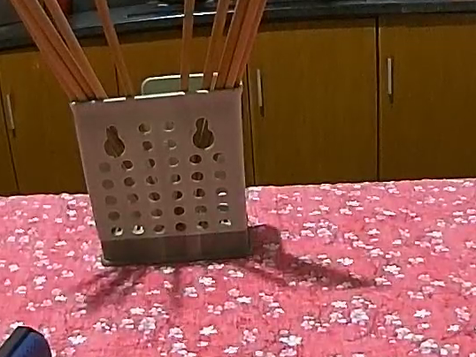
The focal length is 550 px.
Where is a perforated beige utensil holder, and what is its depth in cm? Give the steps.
Location: (165, 169)
Edges: (86, 182), (244, 173)
Apparent span = √((244 − 86)² + (182 − 173)²) = 158 px
Actual span ≈ 12.7 cm
Distance = focal length × actual span ÷ apparent span = 550 × 12.7 ÷ 158 = 44.2 cm
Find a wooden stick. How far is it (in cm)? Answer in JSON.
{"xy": [86, 73], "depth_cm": 37.5}
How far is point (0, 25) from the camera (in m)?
1.876
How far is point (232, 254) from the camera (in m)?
0.450
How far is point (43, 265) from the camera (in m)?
0.443
